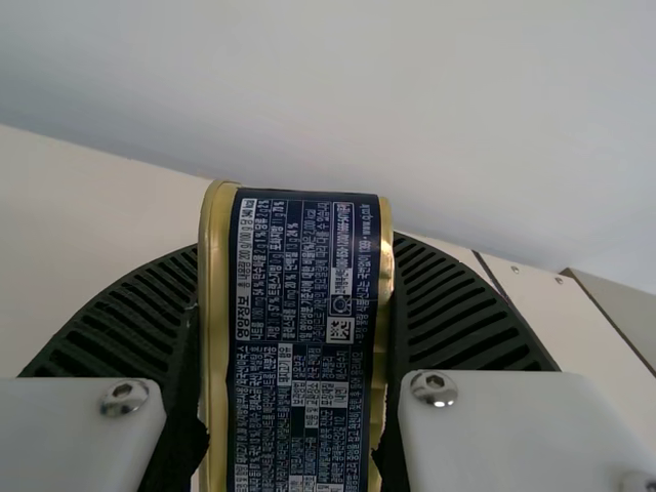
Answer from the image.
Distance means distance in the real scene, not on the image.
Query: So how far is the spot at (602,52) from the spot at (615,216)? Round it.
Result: Approximately 14 inches.
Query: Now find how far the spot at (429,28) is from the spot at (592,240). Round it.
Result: Best guess: 22 inches.
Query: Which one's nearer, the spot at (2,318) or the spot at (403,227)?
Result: The spot at (2,318), it seems.
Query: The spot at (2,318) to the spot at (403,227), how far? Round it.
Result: Just about 18 inches.
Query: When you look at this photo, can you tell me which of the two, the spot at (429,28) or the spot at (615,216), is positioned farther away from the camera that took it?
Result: That would be the spot at (615,216).
